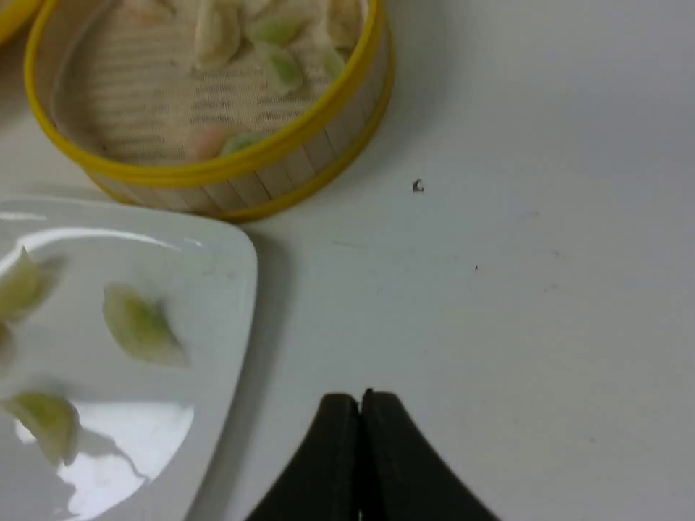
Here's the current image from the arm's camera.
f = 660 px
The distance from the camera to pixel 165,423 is 42.3 centimeters.
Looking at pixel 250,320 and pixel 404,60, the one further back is pixel 404,60.
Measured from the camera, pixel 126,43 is 51.4 centimeters away.
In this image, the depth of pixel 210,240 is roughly 45.3 centimeters.
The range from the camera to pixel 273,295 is 44.2 centimeters.
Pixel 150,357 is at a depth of 43.8 centimeters.
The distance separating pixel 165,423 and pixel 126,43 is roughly 29.5 centimeters.
